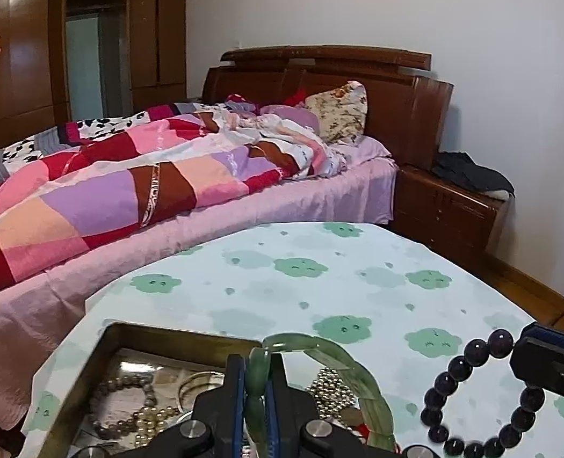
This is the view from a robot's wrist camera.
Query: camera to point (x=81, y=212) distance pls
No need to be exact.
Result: 2 feet.
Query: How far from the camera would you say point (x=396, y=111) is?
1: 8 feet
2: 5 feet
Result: 2
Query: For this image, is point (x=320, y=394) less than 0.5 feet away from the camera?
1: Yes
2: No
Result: 2
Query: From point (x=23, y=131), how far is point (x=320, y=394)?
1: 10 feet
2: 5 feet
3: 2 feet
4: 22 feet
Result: 1
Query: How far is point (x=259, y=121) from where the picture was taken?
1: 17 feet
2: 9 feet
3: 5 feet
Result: 3
